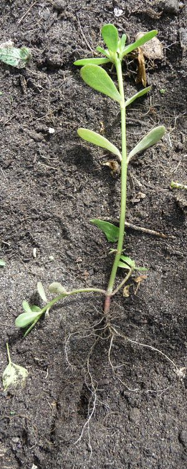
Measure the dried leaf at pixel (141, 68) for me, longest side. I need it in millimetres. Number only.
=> 21
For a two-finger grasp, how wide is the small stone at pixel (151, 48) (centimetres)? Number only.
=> 1.2
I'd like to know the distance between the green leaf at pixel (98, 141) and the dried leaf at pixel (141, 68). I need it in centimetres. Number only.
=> 5.3
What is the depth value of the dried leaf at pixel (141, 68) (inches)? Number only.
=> 13.2
